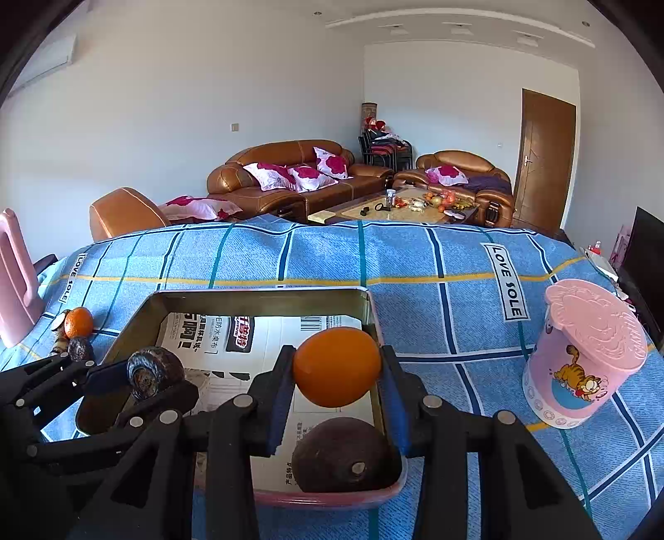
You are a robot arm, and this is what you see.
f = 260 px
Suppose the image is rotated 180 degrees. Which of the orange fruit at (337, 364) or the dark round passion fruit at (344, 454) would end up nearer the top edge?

the dark round passion fruit

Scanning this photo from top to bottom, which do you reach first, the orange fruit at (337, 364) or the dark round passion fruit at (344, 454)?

the orange fruit

